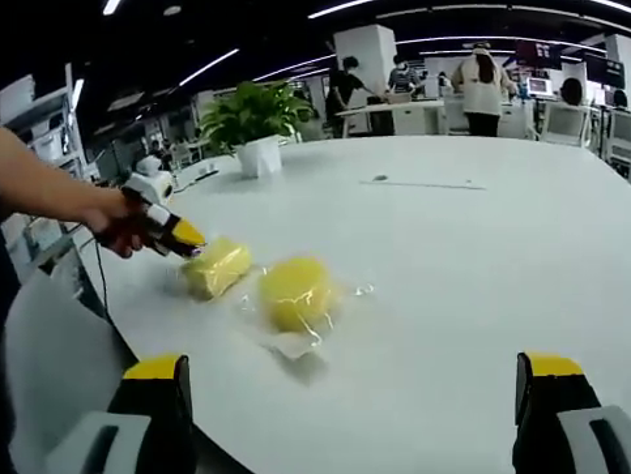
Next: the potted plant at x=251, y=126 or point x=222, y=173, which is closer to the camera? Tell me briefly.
It looks like the potted plant at x=251, y=126 is nearer.
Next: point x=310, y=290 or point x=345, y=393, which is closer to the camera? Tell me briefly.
It looks like point x=345, y=393 is nearer.
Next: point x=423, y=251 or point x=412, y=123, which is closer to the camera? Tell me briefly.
It looks like point x=423, y=251 is nearer.
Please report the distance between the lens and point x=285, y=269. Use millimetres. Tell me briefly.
304 mm or so.
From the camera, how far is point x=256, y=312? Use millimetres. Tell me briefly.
It's 316 mm away.
